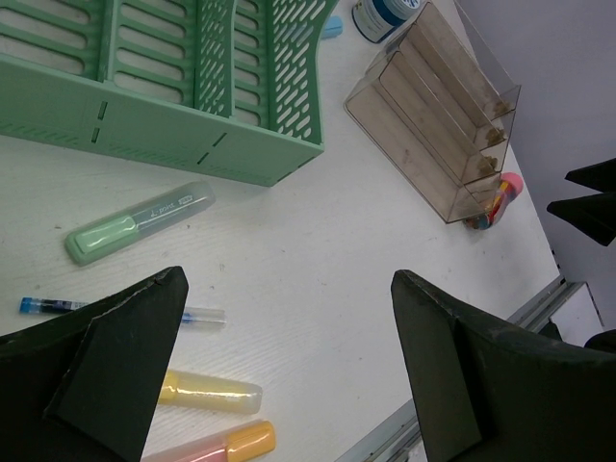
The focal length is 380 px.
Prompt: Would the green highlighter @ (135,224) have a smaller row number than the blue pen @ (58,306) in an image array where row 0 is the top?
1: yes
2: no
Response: 1

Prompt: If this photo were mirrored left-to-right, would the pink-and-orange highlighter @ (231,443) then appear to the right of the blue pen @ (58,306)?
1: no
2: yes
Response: 1

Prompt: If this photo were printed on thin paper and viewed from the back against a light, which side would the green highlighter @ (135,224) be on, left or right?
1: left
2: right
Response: 2

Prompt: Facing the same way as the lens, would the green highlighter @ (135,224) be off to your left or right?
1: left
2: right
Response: 1

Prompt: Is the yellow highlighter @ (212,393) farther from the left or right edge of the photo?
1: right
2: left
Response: 1

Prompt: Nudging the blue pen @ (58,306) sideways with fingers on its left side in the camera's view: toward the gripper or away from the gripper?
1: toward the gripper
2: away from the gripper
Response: 1

